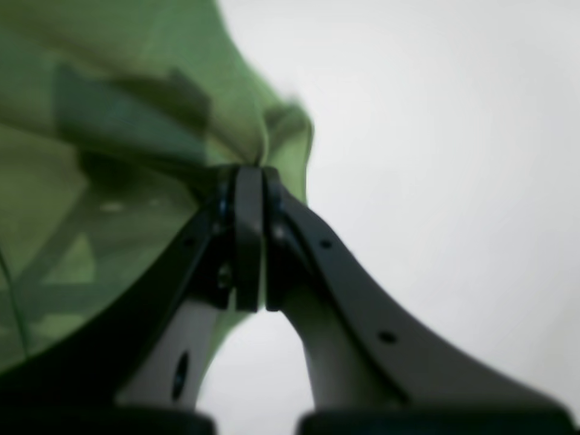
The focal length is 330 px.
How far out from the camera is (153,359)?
0.05m

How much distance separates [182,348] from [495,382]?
55 mm

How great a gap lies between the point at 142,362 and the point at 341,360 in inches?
1.43

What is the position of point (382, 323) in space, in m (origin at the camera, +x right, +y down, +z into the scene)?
(0.016, 0.019, 0.062)

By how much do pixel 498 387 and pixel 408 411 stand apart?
0.02 metres

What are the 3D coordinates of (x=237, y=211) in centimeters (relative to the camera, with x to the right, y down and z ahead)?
(-1.4, -0.2, 9.0)

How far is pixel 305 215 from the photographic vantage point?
9.2 cm

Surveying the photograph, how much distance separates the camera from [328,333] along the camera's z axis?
0.227 ft

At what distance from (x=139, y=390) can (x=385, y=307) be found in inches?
1.82

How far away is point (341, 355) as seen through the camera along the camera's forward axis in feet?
0.21

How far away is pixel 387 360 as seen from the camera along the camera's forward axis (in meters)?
0.05

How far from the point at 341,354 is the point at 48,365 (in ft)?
0.16

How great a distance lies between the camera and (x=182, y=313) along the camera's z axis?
6.5 cm

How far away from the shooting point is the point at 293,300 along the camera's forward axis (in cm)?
8.9

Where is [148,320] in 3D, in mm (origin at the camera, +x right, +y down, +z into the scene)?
(-26, 19, 58)

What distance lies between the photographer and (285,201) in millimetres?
97

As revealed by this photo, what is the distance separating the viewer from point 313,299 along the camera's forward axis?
76 mm
